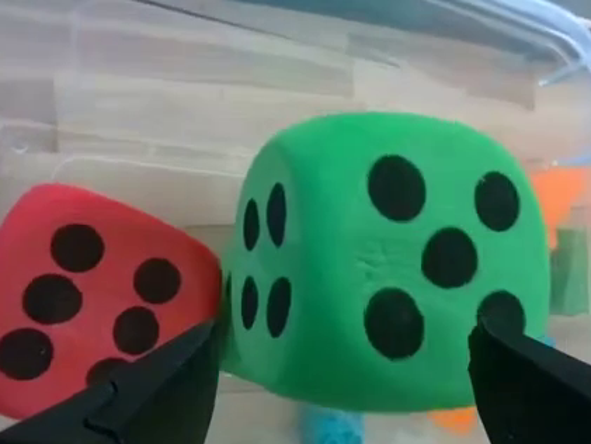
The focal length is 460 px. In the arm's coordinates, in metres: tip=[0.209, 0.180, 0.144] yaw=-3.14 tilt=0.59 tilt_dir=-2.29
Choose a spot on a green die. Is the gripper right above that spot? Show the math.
Green die: at (389, 245)
Going straight down, the gripper lands at: (343, 336)
Error right in the image ≈ 0.011 m
Error up in the image ≈ 0.022 m
Image right, in the arm's axes = (cos(yaw), sin(yaw)) = (cos(-3.14), sin(-3.14)) = (-1.000, -0.002)
Image up, in the arm's axes = (-sin(yaw), cos(yaw)) = (0.002, -1.000)
Move = error right * image right + error up * image up = 0.011 * (-1.000, -0.002) + 0.022 * (0.002, -1.000) = (-0.011, -0.022) m
New position = tip + move = (0.209, 0.180) + (-0.011, -0.022) = (0.198, 0.158) m
Length of the move = sqrt((-0.011)^2 + (-0.022)^2) = 0.025 m
Lined up (within 0.02 m)? 0.025 >= 0.02, so no
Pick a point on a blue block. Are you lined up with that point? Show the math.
Blue block: at (330, 426)
Going straight down, the gripper lands at: (343, 336)
Error right in the image ≈ 0.067 m, ignoring height (the point only appears left of the landing spot because of the viewpoint)
Error up in the image ≈ -0.065 m
Image right, in the arm's axes = (cos(yaw), sin(yaw)) = (cos(-3.14), sin(-3.14)) = (-1.000, -0.002)
Image up, in the arm's axes = (-sin(yaw), cos(yaw)) = (0.002, -1.000)
Move = error right * image right + error up * image up = 0.067 * (-1.000, -0.002) + (-0.065) * (0.002, -1.000) = (-0.067, 0.065) m
New position = tip + move = (0.209, 0.180) + (-0.067, 0.065) = (0.142, 0.245) m
Length of the move = sqrt((-0.067)^2 + 0.065^2) = 0.093 m
Lined up (within 0.02 m)? 0.093 >= 0.02, so no
